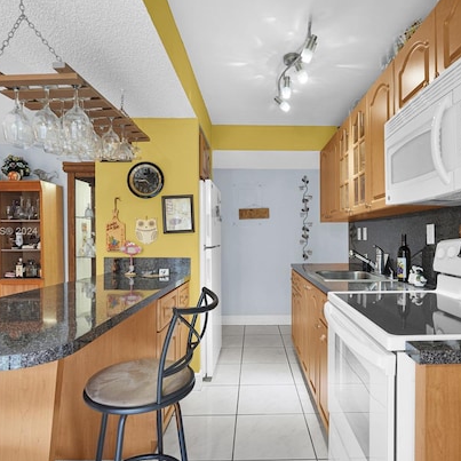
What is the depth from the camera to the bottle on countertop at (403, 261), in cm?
233.2
